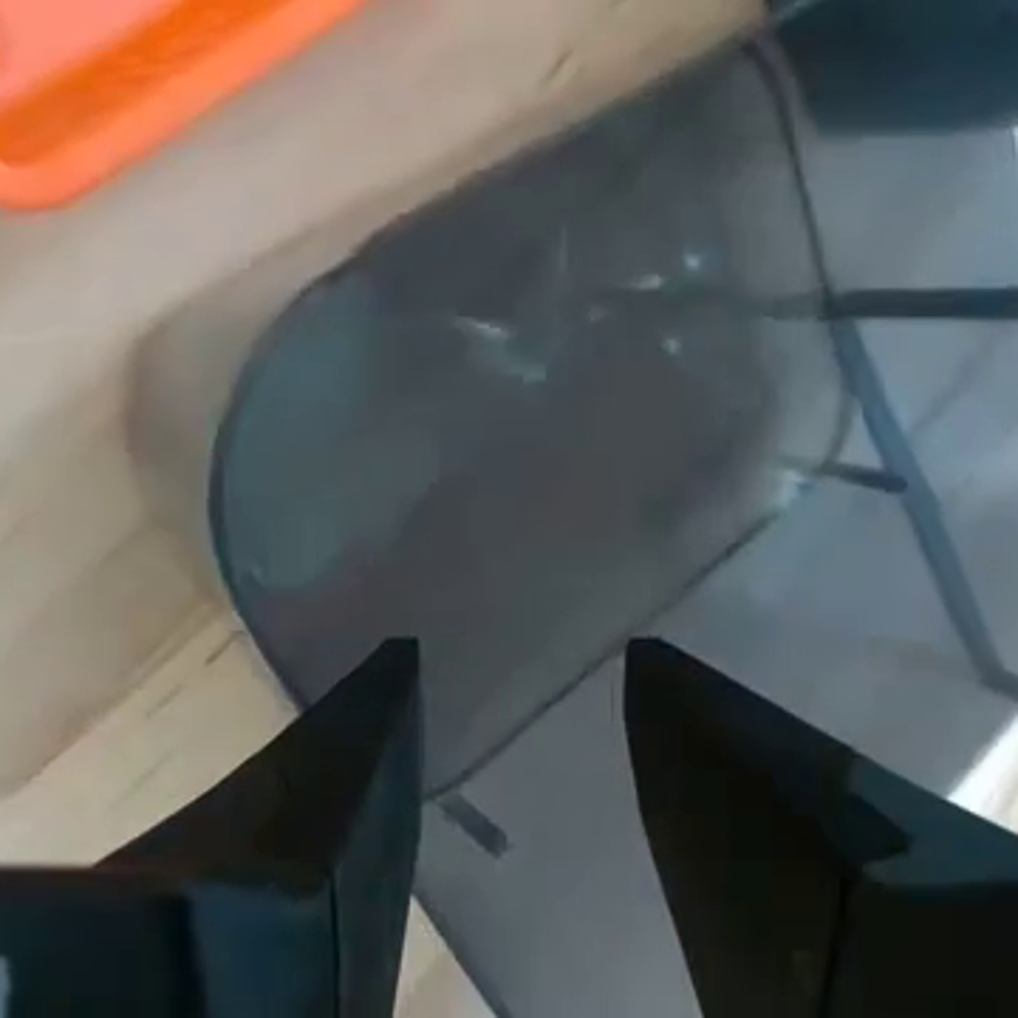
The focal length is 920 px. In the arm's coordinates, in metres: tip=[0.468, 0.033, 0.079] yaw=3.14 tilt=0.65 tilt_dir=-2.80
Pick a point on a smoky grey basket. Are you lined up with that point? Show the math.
Smoky grey basket: at (527, 425)
Going straight down, the gripper lands at: (245, 553)
Gap right in the picture ≈ 0.070 m
Gap up in the picture ≈ 0.022 m
Picture right, in the arm's axes = (cos(yaw), sin(yaw)) = (cos(3.14), sin(3.14)) = (-1.000, 0.002)
Picture up, in the arm's axes = (-sin(yaw), cos(yaw)) = (-0.002, -1.000)
Move = gap right * picture right + gap up * picture up = 0.070 * (-1.000, 0.002) + 0.022 * (-0.002, -1.000) = (-0.070, -0.022) m
Goal = tip + move = (0.468, 0.033) + (-0.070, -0.022) = (0.398, 0.011) m
Distance to move = sqrt((-0.070)^2 + (-0.022)^2) = 0.073 m
Lined up (within 0.02 m)? 0.073 >= 0.02, so no
